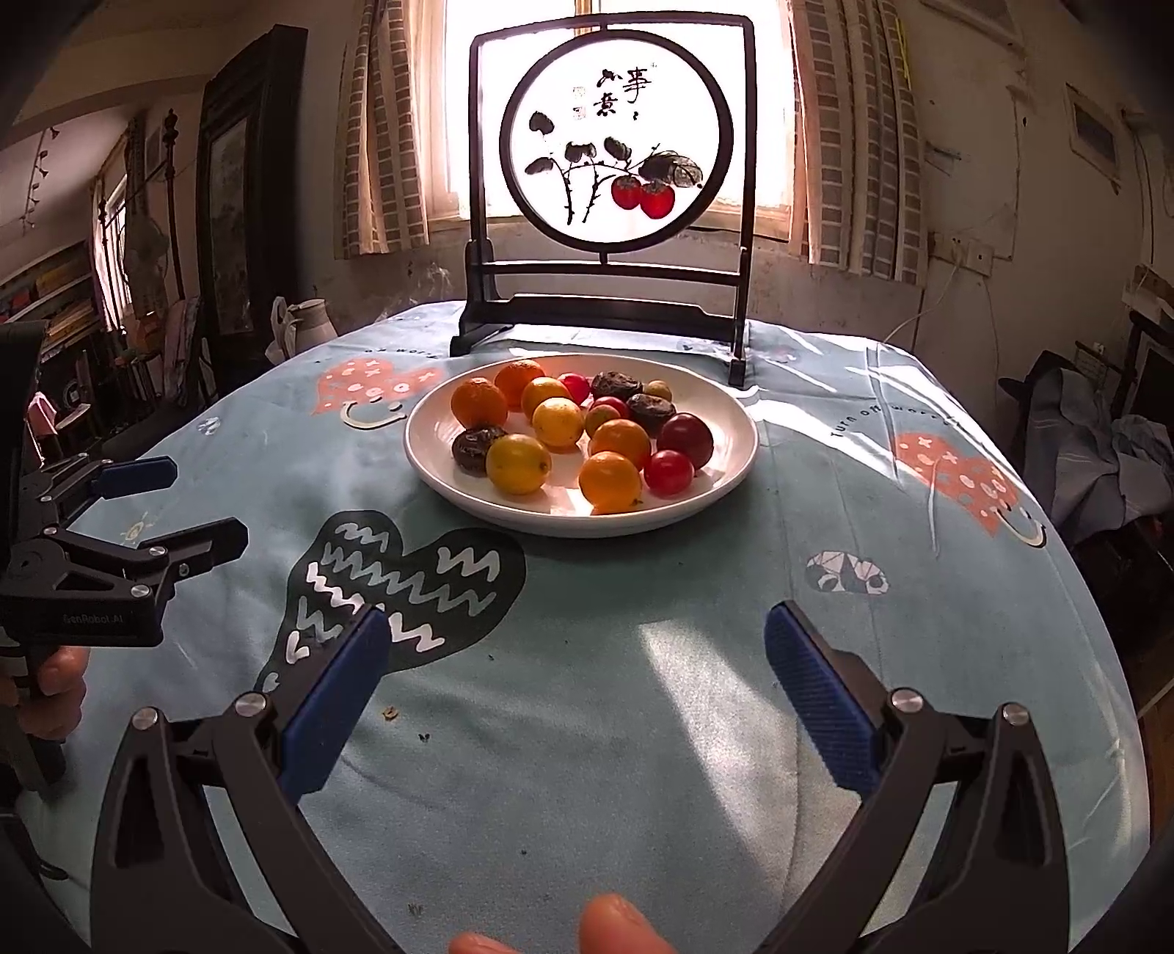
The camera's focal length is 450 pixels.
Input: A cursor meant for the small yellow fruit at pixel (515, 461) was placed on the white jug by mistake. Which direction, as seen in this photo, corrects it: left or right?
Output: right
Input: So that the arms' paths don't cross, which object should the right-hand arm in the image handle, the white jug or the small yellow fruit at pixel (515, 461)?
Output: the small yellow fruit
Input: Suppose scene points in front of the lens get negative z values. Which object's z is the maximum of the two, the small yellow fruit at pixel (515, 461) or the white jug?
Output: the small yellow fruit
